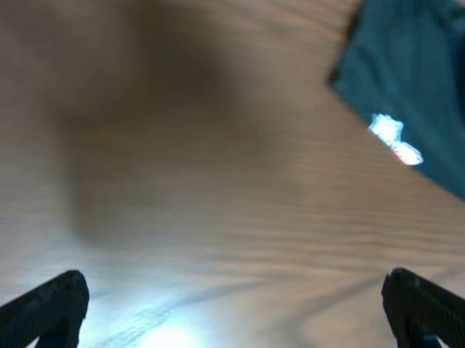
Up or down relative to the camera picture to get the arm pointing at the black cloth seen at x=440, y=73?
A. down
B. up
B

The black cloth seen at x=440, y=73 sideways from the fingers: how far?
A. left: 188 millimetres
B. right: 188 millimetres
B

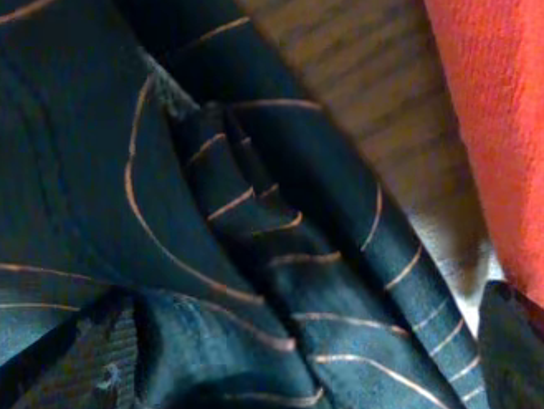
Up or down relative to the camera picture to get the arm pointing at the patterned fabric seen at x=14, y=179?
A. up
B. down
A

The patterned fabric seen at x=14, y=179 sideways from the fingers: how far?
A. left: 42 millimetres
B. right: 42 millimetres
A

